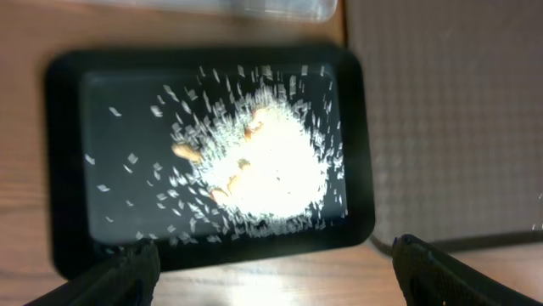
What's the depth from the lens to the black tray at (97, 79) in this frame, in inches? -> 10.0 inches or so.
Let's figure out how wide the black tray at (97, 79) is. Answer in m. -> About 0.281 meters across.
